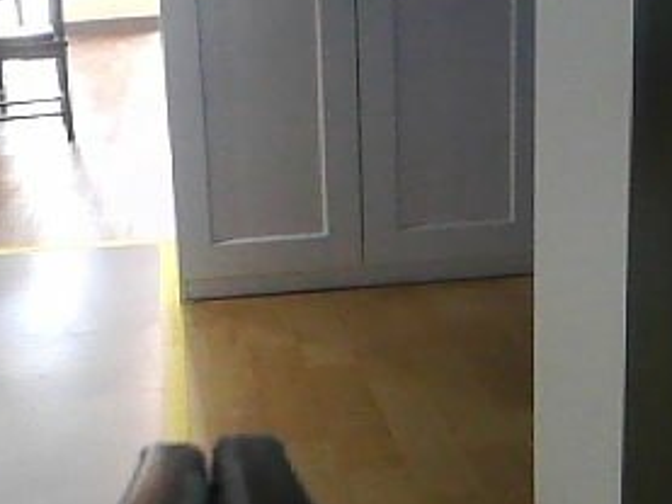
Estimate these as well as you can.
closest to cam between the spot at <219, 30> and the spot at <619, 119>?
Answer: The spot at <619, 119> is nearer the lens.
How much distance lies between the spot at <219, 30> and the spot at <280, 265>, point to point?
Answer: My estimate is 0.60 metres.
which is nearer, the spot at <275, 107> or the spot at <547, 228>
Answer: Closer: the spot at <547, 228>
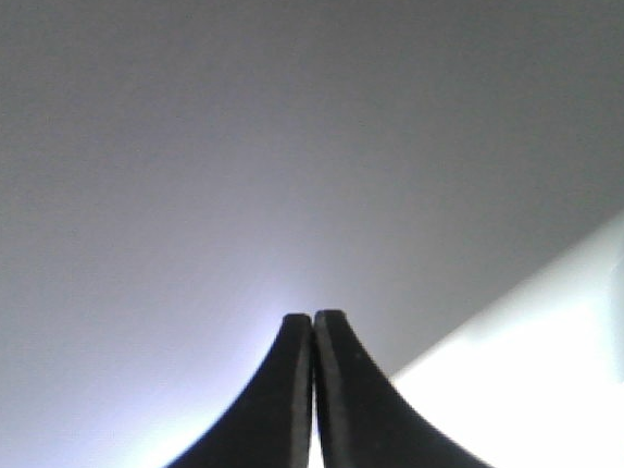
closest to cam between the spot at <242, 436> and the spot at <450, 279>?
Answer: The spot at <242, 436> is nearer the lens.
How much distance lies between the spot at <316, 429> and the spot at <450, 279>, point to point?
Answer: My estimate is 0.25 metres.
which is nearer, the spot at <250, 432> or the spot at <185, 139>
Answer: Closer: the spot at <250, 432>
